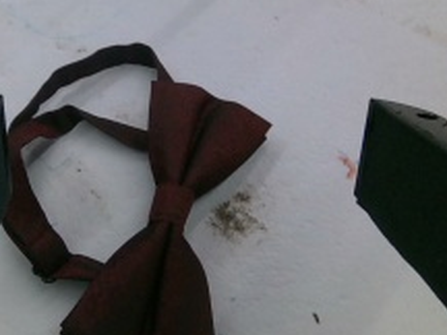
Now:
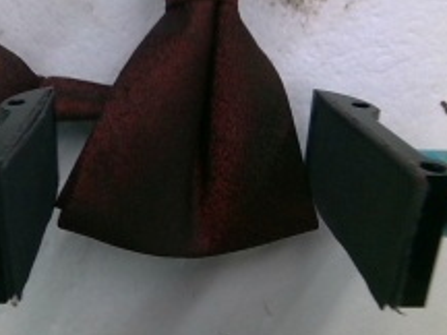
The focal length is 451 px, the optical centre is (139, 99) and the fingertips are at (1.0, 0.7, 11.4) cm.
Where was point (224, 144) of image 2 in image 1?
[165, 307]
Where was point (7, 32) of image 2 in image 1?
[59, 224]
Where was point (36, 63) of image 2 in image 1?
[71, 245]
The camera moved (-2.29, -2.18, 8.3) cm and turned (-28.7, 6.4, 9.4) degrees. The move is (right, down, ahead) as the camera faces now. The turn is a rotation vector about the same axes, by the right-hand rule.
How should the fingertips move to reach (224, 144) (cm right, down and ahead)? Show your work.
In image 1: (165, 307)
Lens distortion: small
Without the rotation = (165, 307) rotated by (28.7, -6.4, -9.4) degrees = (126, 66)
Parallax in x = 126 - 224 = -98 px
Pixels from centre = 126 - 139 = -13 px
Depth = (focal length * move right - pixels from centre * move ahead) / parallax = (451 * (-2.29) - (-13) * 8.3) / (-98) = (-1032.79 - (-107.9)) / (-98) = -924.89 / (-98) = 9.4 cm
Right of the camera = (x - centre x) * depth / focal length = (224 - 139) * 9.4 / 451 = 1.8 cm
Down from the camera = (y - centre y) * depth / focal length = (144 - 99) * 9.4 / 451 = 0.9 cm
From the fingertips = (right, down, depth) - fingertips = (1.8, 0.9, 9.4) - (1.0, 0.7, 11.4) = (0.8, 0.2, -2.0) cm
Between the fingers? yes
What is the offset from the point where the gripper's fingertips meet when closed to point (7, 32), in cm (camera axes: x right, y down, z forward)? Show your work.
In image 1: (59, 224)
Lens distortion: small, but the point shifts too little to triangulate reliably
Depth ~ 12.2 cm
Right of the camera = (x - centre x) * depth / focal length = (7 - 139) * 12.2 / 451 = -3.6 cm
Down from the camera = (y - centre y) * depth / focal length = (32 - 99) * 12.2 / 451 = -1.8 cm
From the fingertips = (right, down, depth) - fingertips = (-3.6, -1.8, 12.2) - (1.0, 0.7, 11.4) = (-4.6, -2.5, 0.8) cm
Between the fingers? no
